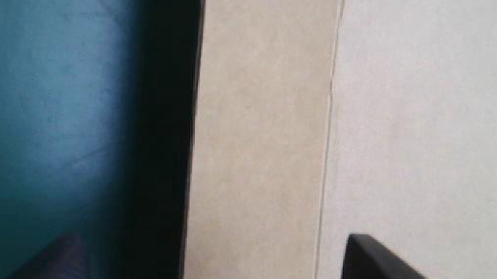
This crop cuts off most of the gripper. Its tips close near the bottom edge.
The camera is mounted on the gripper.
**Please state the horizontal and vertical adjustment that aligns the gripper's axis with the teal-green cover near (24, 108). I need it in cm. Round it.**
Left 7 centimetres and up 2 centimetres.

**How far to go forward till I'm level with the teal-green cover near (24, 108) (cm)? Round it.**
7 centimetres.

